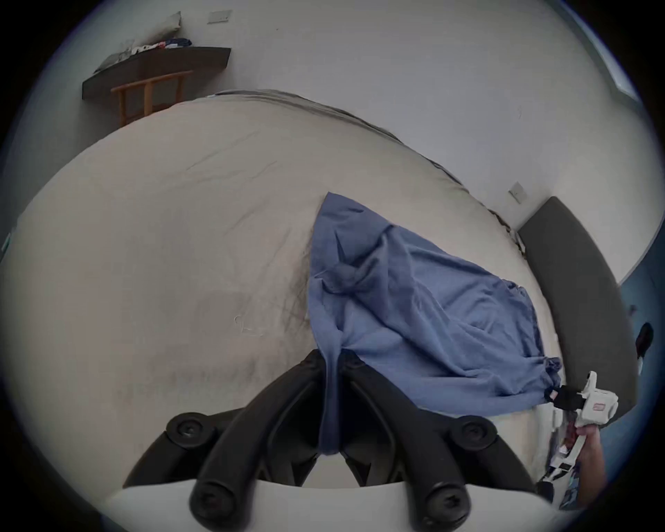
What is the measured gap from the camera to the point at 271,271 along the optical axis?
18.5cm

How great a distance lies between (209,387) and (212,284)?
87mm

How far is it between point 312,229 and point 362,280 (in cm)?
8.8

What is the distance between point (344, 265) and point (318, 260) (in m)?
0.028

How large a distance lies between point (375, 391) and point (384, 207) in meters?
0.328

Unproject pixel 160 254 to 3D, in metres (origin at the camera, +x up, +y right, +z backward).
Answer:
(0.012, -0.168, -0.144)

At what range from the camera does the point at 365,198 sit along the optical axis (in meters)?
0.337

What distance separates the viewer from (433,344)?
0.183m

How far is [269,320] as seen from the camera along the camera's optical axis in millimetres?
158

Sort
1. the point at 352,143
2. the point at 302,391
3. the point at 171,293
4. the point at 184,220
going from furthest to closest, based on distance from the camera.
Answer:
the point at 352,143 > the point at 184,220 > the point at 171,293 > the point at 302,391

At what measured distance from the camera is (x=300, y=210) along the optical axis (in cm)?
25.2

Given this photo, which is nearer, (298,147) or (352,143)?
(298,147)

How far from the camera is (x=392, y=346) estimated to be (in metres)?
0.177

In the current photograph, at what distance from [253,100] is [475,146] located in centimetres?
113.4

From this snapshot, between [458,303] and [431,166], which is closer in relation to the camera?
[458,303]

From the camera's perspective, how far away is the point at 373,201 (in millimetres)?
342

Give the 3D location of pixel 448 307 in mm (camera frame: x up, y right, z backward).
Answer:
(-59, 171, -255)

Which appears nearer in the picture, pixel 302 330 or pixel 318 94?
pixel 302 330

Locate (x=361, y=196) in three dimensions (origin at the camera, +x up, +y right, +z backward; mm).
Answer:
(127, 52, -337)

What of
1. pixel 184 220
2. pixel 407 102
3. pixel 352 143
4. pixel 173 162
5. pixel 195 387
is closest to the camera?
pixel 195 387

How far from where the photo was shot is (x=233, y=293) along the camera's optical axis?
0.158 metres

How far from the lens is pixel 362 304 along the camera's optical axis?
0.660 feet

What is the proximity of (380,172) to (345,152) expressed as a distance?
0.102 m
